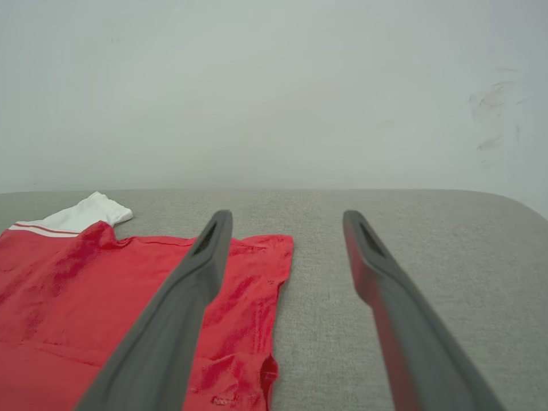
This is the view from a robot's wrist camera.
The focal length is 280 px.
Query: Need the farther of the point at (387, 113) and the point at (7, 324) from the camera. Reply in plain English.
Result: The point at (387, 113) is more distant.
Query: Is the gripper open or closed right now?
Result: The gripper is open.
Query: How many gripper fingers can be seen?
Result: Two
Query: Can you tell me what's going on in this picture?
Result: A gripper with two dark fingers is over a grey surface where a red piece of fabric with a white part lies on the left, with a pale wall behind.
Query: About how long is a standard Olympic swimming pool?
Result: 50 metres
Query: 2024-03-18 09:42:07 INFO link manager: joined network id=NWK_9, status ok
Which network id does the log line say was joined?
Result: NWK_9
